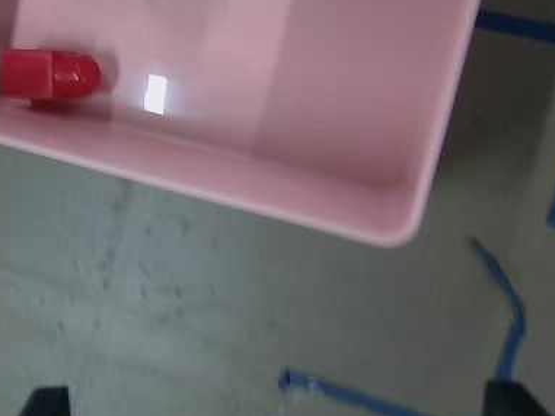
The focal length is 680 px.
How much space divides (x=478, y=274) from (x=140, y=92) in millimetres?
233

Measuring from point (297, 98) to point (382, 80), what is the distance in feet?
0.165

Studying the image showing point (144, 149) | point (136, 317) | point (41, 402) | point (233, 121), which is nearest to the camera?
point (41, 402)

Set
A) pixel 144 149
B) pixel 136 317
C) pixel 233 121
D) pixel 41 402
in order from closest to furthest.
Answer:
pixel 41 402 → pixel 144 149 → pixel 233 121 → pixel 136 317

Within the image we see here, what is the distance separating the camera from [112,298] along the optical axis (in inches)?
17.84

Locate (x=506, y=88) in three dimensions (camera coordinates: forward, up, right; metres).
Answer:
(0.382, 0.067, 0.126)

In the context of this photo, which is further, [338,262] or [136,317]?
[136,317]

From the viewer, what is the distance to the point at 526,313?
1.308 feet

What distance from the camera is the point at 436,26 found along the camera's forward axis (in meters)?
0.383

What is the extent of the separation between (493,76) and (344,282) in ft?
0.483

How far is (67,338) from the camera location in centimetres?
46.5

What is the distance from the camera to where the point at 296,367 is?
0.433m

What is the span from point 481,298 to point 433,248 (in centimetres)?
3.9

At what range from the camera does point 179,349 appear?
44.8cm

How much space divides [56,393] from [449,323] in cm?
30.5

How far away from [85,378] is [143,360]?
0.047 metres

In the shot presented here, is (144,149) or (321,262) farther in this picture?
(321,262)

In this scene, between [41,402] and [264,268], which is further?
[264,268]

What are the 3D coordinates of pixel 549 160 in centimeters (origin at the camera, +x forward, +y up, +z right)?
(38.3, 2.6, 14.9)

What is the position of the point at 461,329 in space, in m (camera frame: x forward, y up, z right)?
(0.408, -0.070, 0.106)

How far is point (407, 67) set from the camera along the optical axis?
38.9 cm

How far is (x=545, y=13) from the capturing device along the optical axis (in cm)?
37.2

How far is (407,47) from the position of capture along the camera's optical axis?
0.387 metres
